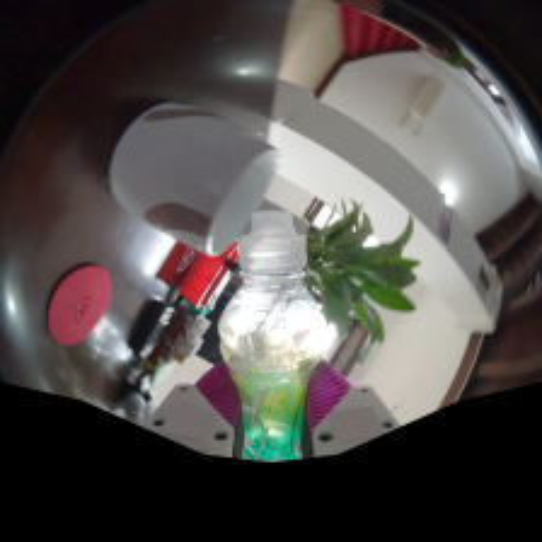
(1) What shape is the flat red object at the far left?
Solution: Round, like a disc
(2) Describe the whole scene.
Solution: A gripper with purple ridged pads is around a clear bottle with a green lower part, seen through a wide, rounded view. A white cup-like object, a flat red disc and some red items are on the left, and a plant with green leaves is behind the bottle on the right. Pale walls and a bright light appear in the background.
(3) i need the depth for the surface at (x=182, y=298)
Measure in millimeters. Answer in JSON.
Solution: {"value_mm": 423}
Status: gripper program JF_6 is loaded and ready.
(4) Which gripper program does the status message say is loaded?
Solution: The loaded gripper program is JF_6.
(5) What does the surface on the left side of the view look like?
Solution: It is a dark brown, shiny surface that reflects the light.
